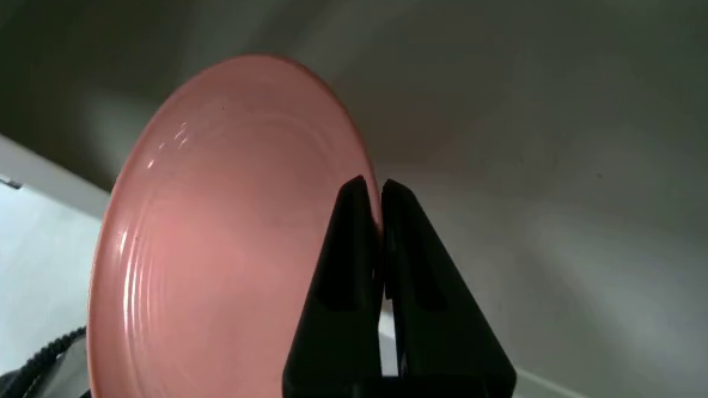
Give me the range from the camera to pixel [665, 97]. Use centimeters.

I'd estimate 18.4 centimeters.

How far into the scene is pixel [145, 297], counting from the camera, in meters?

I'd say 0.181 meters.

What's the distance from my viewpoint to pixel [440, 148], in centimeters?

Roughly 20.9 centimeters from the viewpoint.

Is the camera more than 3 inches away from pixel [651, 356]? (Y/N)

Y

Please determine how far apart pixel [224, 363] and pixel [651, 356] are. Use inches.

That's roughly 6.6 inches.

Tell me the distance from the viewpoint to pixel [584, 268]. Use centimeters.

About 16.6 centimeters from the camera.

